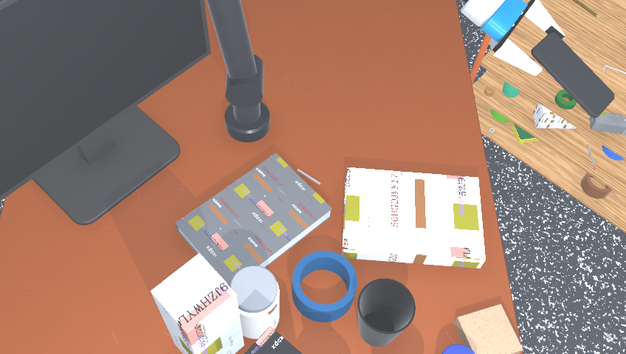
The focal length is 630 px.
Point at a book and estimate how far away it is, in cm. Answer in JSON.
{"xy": [254, 218], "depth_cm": 102.6}
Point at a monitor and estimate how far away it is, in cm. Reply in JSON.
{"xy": [87, 89], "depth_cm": 95.3}
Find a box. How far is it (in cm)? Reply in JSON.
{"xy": [200, 310], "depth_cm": 75.1}
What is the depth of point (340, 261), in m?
0.97
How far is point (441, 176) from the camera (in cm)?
107.9
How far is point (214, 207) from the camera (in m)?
1.03
